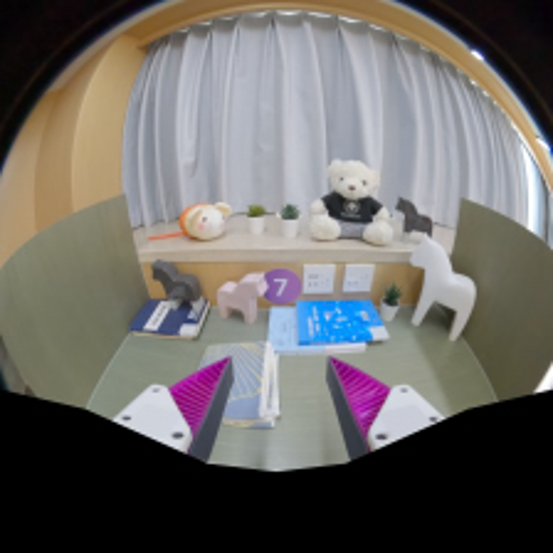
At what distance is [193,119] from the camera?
0.740 m

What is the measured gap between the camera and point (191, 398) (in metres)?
0.095

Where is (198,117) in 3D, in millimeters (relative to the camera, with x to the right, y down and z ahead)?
(-366, -742, 753)

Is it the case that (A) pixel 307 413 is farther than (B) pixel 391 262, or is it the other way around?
(B) pixel 391 262

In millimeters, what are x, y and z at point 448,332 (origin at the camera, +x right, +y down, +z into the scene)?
(536, 176, 496)

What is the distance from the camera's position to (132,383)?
0.381 meters

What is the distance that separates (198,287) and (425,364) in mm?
655

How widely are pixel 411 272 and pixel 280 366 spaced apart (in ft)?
1.573

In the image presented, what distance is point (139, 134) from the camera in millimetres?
722

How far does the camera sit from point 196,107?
28.04 inches

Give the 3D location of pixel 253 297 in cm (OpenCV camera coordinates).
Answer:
(-6.1, 5.5, 54.7)

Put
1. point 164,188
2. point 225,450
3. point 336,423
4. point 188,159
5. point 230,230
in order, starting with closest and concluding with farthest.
1. point 225,450
2. point 336,423
3. point 230,230
4. point 188,159
5. point 164,188

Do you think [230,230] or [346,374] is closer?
[346,374]

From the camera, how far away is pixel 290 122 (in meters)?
0.748

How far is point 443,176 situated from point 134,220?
1.731 metres

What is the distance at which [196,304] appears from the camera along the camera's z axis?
1.931ft

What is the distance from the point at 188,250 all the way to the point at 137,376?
15.07 inches

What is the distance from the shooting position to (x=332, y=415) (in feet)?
1.124

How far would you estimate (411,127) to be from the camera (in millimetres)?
701

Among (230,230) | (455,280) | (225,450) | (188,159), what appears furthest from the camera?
(188,159)

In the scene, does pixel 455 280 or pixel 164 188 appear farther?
pixel 164 188

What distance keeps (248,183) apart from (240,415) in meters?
0.952

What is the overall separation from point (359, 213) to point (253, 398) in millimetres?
552
